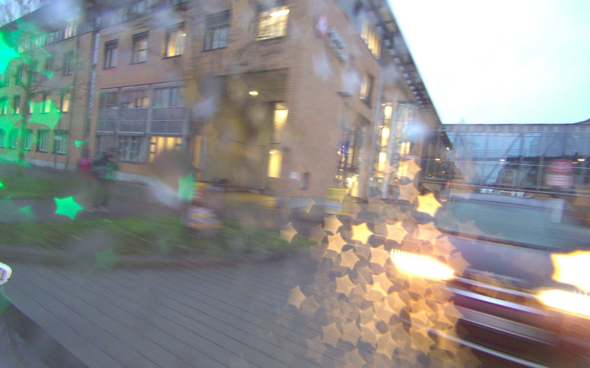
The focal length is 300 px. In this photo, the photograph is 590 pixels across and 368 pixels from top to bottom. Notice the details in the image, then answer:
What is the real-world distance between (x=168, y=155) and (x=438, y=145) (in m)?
35.9

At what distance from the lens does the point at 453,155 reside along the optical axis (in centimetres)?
4154

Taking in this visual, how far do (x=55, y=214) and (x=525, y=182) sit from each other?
16.9 meters

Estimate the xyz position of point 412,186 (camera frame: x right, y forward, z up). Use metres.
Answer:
(16.26, 42.30, 0.70)

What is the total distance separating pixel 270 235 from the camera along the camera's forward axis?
737 centimetres

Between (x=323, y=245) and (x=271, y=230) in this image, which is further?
(x=271, y=230)

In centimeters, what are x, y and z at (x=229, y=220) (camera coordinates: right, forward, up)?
(-202, 910, -83)

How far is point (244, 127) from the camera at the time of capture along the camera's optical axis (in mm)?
21383

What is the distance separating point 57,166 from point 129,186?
1548 cm

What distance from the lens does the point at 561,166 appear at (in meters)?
12.5

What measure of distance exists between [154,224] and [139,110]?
1662 cm

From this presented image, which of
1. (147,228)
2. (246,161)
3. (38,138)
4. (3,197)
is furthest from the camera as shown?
(38,138)

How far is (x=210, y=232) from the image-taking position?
7067mm

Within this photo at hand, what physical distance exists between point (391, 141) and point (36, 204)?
31.5m

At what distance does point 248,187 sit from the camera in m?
21.7

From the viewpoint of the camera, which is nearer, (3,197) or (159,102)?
(3,197)

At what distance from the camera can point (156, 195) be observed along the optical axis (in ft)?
47.5

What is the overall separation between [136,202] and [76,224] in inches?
193

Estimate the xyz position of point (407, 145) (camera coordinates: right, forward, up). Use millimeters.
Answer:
(14214, 38768, 5770)

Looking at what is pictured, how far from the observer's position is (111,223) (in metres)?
6.94

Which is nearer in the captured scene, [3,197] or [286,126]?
[3,197]

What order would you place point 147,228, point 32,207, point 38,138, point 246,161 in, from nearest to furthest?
1. point 147,228
2. point 32,207
3. point 246,161
4. point 38,138

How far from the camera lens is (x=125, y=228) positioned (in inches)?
252
